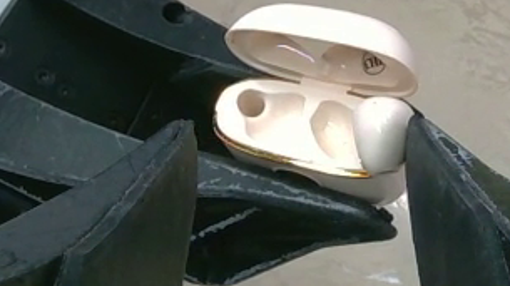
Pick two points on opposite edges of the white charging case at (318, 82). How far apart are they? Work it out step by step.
Real span: about 4.2 cm
Edges: (306, 174), (329, 9)
Span in the image = sqrt((329 - 306)^2 + (174 - 9)^2) = 167 px
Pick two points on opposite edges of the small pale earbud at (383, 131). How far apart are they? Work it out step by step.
Real span: about 1.8 cm
Edges: (383, 97), (383, 173)
Span in the image = 173 - 97 = 76 px
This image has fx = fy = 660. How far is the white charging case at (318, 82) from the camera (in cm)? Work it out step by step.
Distance from the camera = focal length * real span / span in the image = 660 * 4.2 / 167 = 16.6 cm
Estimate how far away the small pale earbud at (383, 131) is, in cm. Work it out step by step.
Distance from the camera = focal length * real span / span in the image = 660 * 1.8 / 76 = 15.6 cm
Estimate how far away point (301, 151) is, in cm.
16.4
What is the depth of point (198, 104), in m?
0.213
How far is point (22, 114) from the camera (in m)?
0.176
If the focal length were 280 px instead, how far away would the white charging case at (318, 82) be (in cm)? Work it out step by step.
Distance from the camera = focal length * real span / span in the image = 280 * 4.2 / 167 = 7.0 cm
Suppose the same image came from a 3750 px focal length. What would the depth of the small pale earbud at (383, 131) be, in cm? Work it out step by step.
Distance from the camera = focal length * real span / span in the image = 3750 * 1.8 / 76 = 88.8 cm
